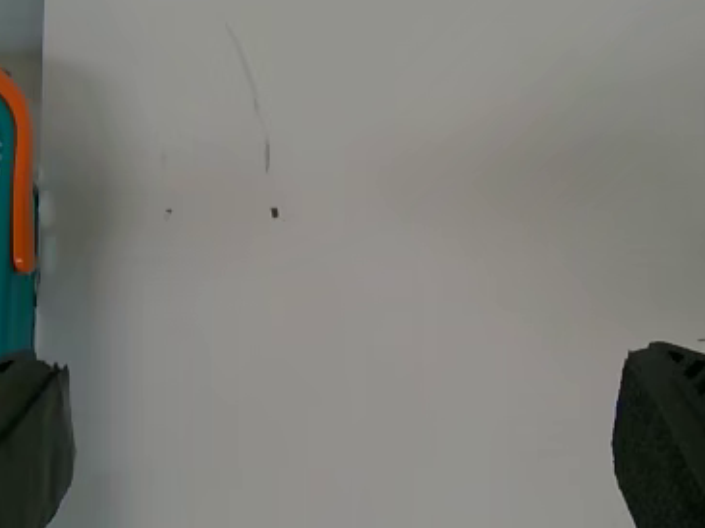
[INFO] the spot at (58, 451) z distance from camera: 0.111 m
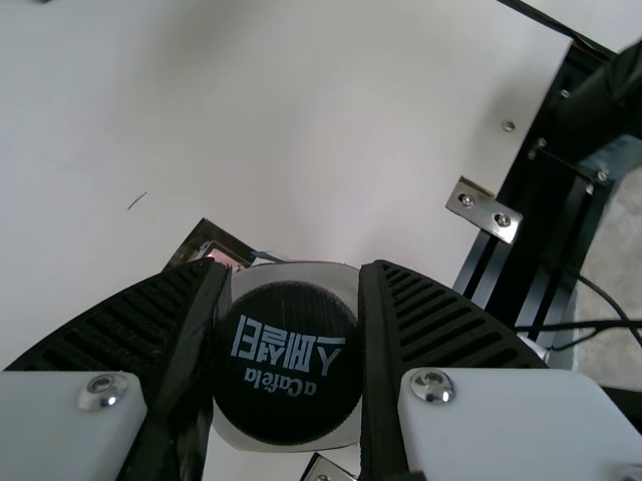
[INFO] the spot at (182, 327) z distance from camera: 0.090 m
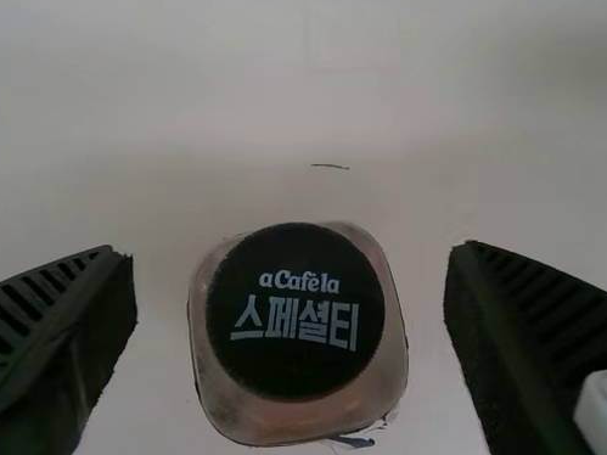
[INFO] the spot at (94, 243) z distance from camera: 0.273 m
